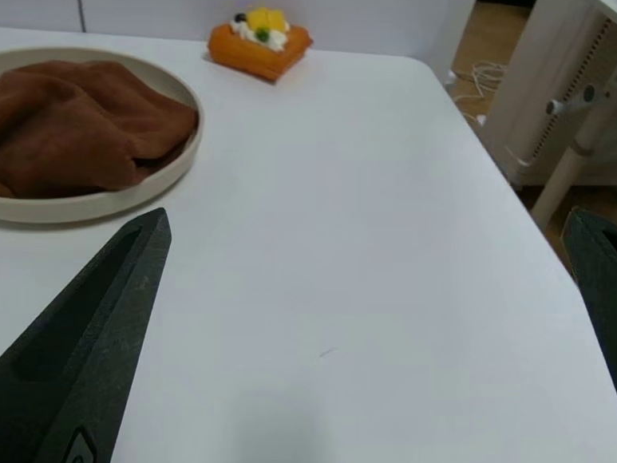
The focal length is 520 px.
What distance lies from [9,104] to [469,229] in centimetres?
33.8

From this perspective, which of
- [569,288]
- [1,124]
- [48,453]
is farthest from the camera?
[569,288]

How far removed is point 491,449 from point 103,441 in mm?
242

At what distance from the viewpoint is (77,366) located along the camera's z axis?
8.1 centimetres

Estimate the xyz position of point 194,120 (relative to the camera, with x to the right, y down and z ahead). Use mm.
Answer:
(-90, -87, 417)

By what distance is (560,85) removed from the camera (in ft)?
4.00

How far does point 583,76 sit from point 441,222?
0.97m

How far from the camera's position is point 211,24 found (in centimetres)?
60.4

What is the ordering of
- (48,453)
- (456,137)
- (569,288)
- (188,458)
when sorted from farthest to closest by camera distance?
(456,137)
(569,288)
(188,458)
(48,453)

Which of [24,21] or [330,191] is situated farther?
[24,21]

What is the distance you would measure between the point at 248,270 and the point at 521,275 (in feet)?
0.67

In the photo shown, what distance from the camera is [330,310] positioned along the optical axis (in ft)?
1.09

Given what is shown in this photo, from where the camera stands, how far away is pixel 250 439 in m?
0.26

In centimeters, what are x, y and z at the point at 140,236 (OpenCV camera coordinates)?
(-3.7, 0.1, 11.5)

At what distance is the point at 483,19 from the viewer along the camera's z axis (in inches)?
104.78

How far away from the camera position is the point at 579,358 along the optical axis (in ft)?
1.09

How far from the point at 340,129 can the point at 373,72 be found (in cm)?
14.0

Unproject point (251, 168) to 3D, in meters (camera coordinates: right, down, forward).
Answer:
(-0.048, -0.053, 0.439)

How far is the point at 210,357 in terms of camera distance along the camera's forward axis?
0.29 metres

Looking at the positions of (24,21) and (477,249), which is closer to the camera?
(477,249)

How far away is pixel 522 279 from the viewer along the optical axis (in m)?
0.38

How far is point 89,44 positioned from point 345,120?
29.2cm

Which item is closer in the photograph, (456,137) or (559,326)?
(559,326)
